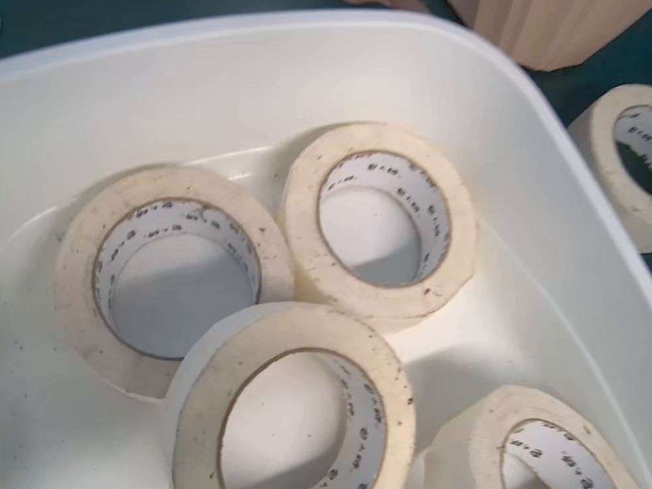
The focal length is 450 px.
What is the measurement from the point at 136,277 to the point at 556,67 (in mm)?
350

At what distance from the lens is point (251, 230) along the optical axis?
0.750 feet

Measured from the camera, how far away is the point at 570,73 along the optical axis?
0.378 m

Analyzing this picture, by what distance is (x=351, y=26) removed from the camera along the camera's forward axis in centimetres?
22.9

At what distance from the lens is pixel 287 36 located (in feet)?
0.725

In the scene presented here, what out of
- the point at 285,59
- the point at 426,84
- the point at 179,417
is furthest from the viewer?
the point at 426,84

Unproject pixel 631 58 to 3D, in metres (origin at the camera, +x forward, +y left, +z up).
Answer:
(0.400, -0.261, 0.147)

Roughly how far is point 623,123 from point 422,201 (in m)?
0.195

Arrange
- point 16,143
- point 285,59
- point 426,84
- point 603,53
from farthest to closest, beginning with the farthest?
point 603,53 > point 426,84 > point 285,59 > point 16,143

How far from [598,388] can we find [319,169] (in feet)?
0.618

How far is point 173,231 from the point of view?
0.825ft

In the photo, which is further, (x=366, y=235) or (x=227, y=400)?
(x=366, y=235)

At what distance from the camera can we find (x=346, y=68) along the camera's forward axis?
0.246 metres

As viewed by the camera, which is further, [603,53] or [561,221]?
[603,53]

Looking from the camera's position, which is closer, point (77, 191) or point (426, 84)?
point (77, 191)

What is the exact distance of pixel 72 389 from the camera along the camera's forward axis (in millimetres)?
216

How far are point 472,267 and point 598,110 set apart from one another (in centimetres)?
16.4

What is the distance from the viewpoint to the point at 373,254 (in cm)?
28.0

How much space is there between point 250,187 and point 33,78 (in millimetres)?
118

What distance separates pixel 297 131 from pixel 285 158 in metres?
0.017

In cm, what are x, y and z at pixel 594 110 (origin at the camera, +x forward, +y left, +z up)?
(32.4, -18.7, 8.7)

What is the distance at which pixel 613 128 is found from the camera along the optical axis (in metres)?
0.327

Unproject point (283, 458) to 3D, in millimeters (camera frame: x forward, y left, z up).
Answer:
(229, 23, -107)
